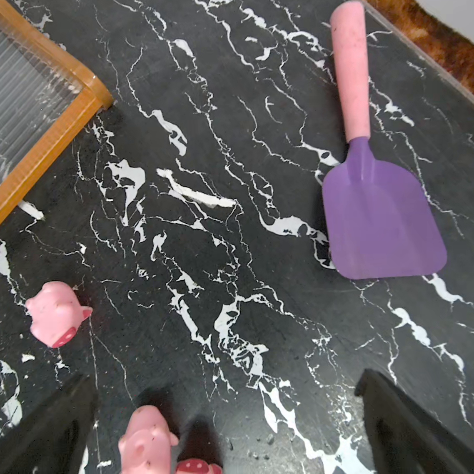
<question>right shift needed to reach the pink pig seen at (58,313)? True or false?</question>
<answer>false</answer>
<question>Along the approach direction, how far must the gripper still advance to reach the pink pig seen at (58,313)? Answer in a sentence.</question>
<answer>The fingertips would draw level with the pink pig seen at (58,313) after a forward move of 8.6 centimetres.</answer>
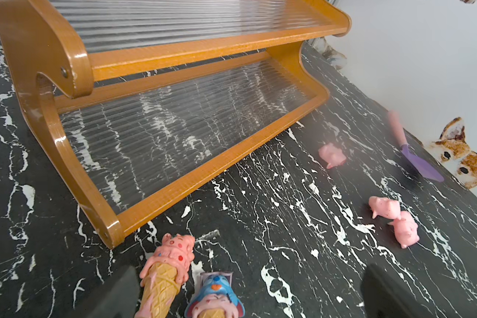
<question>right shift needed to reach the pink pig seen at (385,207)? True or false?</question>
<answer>true</answer>
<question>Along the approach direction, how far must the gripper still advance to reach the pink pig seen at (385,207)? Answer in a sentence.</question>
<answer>The fingertips would draw level with the pink pig seen at (385,207) after a forward move of 23.4 centimetres.</answer>
